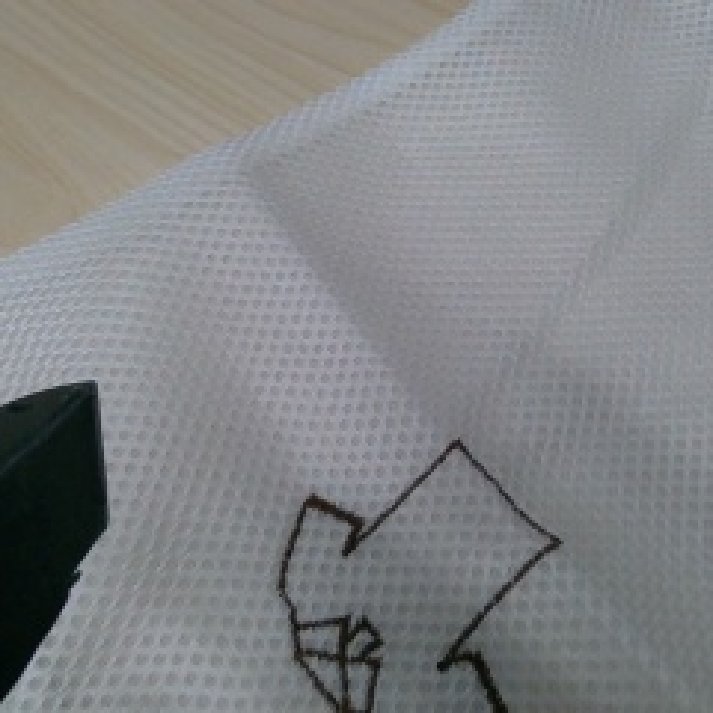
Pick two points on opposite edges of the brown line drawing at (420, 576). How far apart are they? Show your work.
Physical size ≈ 5.5 cm
Endpoints: (280, 576), (524, 576)
Size in the image = 524 − 280 = 244 px
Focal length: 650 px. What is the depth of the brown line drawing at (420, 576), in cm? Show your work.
Depth = focal length × physical size / size in the image = 650 × 5.5 / 244 = 14.7 cm
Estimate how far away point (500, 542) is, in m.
0.150
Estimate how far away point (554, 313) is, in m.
0.177
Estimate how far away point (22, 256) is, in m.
0.184
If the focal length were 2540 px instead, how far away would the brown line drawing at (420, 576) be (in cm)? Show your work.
Depth = focal length × physical size / size in the image = 2540 × 5.5 / 244 = 57.3 cm
